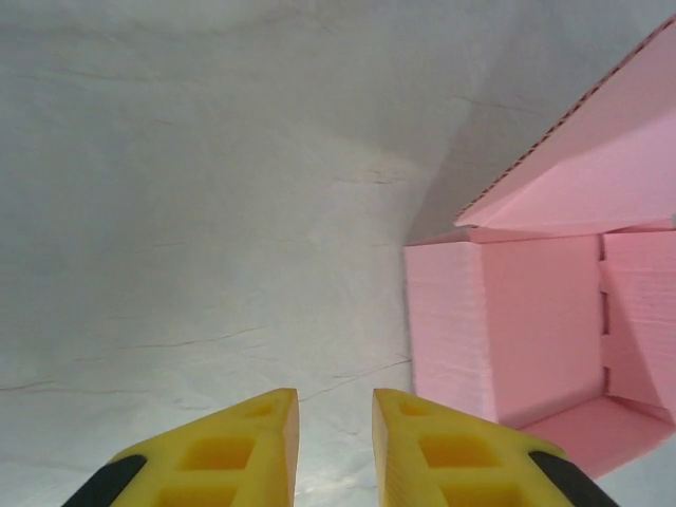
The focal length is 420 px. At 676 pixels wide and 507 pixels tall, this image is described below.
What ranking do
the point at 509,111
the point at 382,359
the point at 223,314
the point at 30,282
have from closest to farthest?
the point at 30,282
the point at 223,314
the point at 382,359
the point at 509,111

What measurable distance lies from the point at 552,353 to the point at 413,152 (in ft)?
0.460

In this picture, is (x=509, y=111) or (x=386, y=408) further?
(x=509, y=111)

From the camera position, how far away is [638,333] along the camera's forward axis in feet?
0.775

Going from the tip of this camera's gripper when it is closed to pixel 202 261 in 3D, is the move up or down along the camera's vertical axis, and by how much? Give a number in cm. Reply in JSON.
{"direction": "up", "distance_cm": 3.3}

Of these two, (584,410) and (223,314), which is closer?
(223,314)

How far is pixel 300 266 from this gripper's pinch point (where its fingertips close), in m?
0.078

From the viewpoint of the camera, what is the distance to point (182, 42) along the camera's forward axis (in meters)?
0.144

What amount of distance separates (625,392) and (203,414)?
24.0 cm

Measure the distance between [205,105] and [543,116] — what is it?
184 millimetres

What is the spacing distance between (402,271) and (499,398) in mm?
88

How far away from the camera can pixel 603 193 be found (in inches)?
6.09

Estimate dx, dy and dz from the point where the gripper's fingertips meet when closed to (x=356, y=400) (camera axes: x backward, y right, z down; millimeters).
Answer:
(-81, 10, 26)

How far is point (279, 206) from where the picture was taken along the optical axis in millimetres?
159

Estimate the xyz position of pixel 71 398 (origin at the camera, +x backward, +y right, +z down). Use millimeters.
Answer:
(-128, -81, 45)

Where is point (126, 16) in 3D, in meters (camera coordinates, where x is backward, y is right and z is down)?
(-0.136, -0.068, -0.079)

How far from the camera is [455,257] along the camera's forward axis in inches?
6.06

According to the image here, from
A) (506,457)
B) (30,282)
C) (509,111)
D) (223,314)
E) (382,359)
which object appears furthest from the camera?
(509,111)

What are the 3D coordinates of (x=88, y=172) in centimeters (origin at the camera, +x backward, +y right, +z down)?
(-13.0, -7.7, -2.6)

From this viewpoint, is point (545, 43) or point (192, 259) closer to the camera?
point (192, 259)

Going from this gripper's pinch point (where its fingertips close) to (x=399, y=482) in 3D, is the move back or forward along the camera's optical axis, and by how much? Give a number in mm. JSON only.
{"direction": "back", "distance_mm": 31}

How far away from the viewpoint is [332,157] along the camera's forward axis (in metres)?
0.170

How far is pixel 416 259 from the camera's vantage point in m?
0.176

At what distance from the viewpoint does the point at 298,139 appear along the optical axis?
0.535 ft

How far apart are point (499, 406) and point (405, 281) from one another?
8.7cm

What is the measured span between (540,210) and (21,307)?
0.176m

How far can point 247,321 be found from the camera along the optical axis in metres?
0.154
